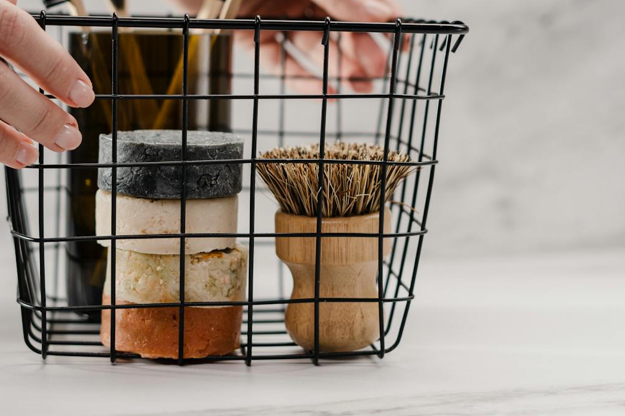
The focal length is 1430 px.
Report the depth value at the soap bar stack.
Approx. 0.605 m
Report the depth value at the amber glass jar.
Approx. 0.673 m
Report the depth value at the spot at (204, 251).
Approx. 0.612 m
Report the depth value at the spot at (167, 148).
Approx. 0.598 m
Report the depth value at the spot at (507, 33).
Approx. 0.942 m
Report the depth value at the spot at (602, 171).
Approx. 0.938 m
